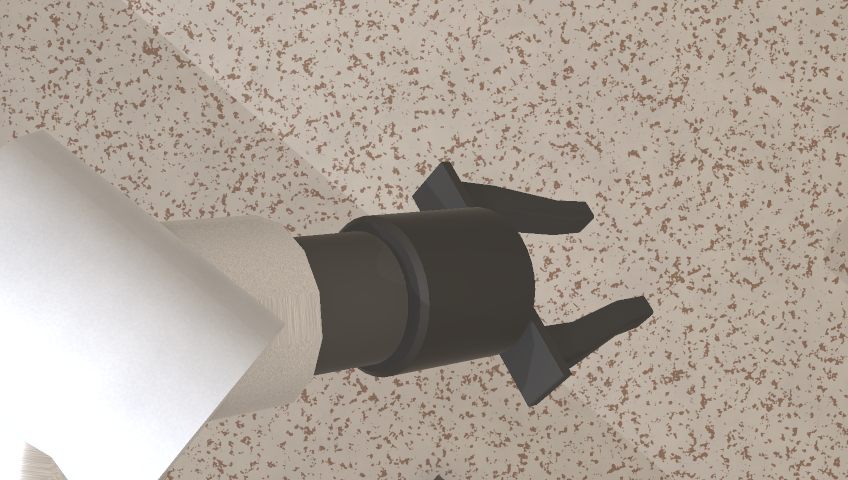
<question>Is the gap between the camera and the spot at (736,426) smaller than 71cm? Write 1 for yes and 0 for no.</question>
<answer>0</answer>
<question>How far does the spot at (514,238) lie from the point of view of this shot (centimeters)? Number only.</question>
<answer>47.7</answer>
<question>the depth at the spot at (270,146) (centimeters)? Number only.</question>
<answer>146.7</answer>
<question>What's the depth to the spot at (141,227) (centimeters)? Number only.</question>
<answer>36.4</answer>
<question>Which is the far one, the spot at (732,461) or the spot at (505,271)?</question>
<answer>spot at (732,461)</answer>
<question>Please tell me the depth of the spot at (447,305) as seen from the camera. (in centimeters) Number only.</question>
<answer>44.4</answer>
